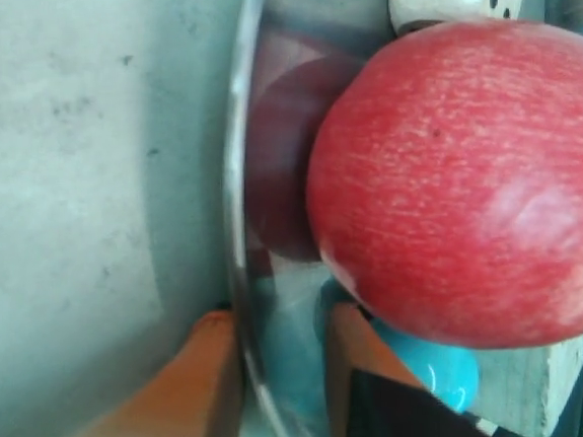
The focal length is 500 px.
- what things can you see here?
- a red apple-like thing, a rounded blue object, a shiny clear or metal edge, part of a white object
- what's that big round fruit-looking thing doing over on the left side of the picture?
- it's actually over on the right side, not the left.
- What distance is the apple near [465, 178] from the camera at? [cm] Use a full sentence.
- The camera sees the apple near [465, 178] at a depth of 9.0 cm.
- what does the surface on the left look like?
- pale grey-green with dark specks
- What is the Euclidean distance between the apple near [465, 178] and the spot at pixel [87, 26]? [cm] Use a full sentence.
- The straight-line distance between the apple near [465, 178] and the spot at pixel [87, 26] is 7.2 cm.
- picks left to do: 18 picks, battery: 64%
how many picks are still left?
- there are 18 picks left to do.
